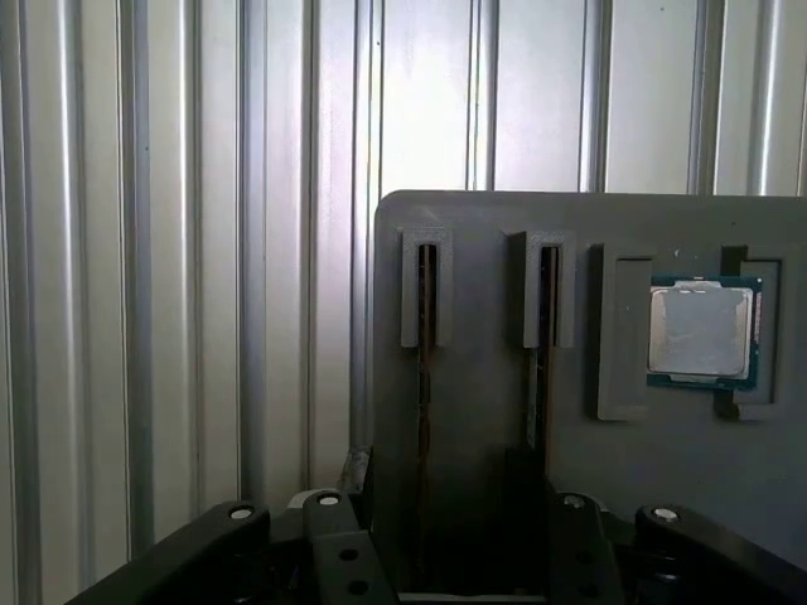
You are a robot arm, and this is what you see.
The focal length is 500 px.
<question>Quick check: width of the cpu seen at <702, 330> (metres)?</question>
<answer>0.034 metres</answer>
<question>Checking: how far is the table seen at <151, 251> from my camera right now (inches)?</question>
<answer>6.8 inches</answer>
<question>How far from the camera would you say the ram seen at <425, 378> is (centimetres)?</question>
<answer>16.8 centimetres</answer>
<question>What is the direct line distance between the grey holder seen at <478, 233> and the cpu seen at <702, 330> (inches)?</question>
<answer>3.2 inches</answer>
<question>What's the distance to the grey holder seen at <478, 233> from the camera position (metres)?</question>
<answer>0.167 metres</answer>
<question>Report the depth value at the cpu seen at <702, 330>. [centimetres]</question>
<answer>16.2 centimetres</answer>
